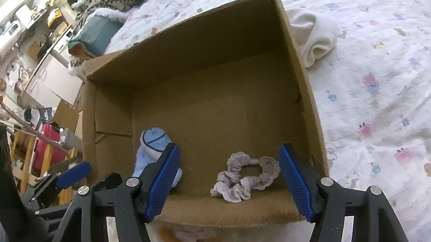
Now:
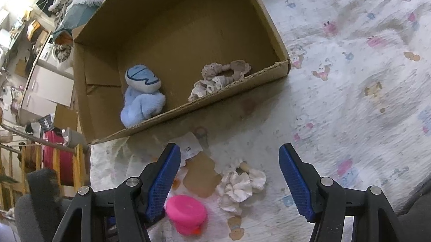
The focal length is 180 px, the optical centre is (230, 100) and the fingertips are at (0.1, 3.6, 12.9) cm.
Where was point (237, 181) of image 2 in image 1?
out of view
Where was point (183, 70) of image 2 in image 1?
[206, 147]
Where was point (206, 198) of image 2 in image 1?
out of view
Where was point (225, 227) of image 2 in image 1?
out of view
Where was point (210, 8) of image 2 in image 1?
[247, 85]
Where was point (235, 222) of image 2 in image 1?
out of view
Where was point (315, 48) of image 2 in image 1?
[346, 153]
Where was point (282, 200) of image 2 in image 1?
out of view
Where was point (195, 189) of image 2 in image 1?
out of view
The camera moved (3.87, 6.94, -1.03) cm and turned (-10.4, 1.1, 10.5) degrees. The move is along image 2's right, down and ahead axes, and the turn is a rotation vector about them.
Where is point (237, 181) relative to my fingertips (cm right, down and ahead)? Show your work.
In image 1: out of view, so can't triangulate
Estimated depth ≈ 15.7 cm
Right of the camera ≈ 0.6 cm
Down from the camera ≈ 7.6 cm
From the fingertips = (right, down, depth) − fingertips = (0.6, 7.6, 15.7) − (0.1, 3.6, 12.9) = (0.5, 4.0, 2.8) cm
Between the fingers? no
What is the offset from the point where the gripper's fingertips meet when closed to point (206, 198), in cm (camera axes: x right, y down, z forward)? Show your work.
In image 1: out of view, so can't triangulate
Estimated depth ≈ 18.3 cm
Right of the camera ≈ -2.8 cm
Down from the camera ≈ 11.2 cm
From the fingertips = (right, down, depth) − fingertips = (-2.8, 11.2, 18.3) − (0.1, 3.6, 12.9) = (-2.9, 7.6, 5.4) cm
Between the fingers? no
